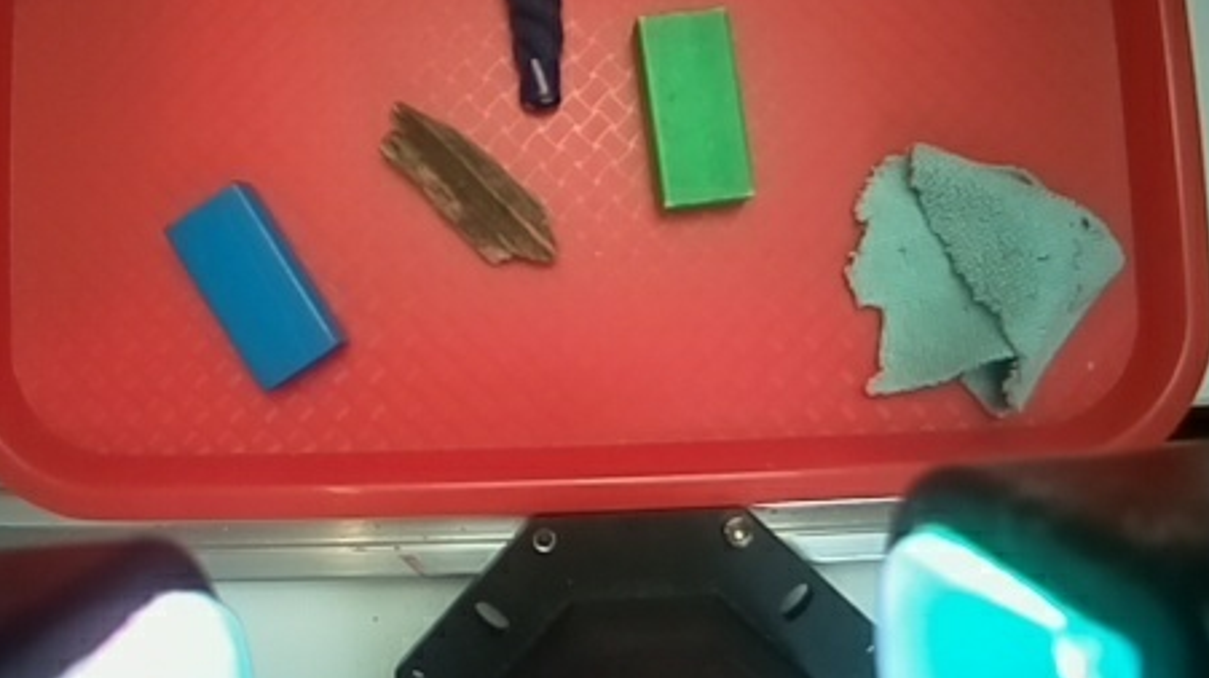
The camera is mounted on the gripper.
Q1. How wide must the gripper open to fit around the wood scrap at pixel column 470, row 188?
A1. 2.5 cm

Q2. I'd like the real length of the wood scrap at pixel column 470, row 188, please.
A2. 7.0 cm

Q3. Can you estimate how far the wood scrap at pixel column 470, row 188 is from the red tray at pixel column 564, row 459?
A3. 9.2 cm

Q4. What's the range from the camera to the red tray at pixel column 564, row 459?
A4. 28.2 cm

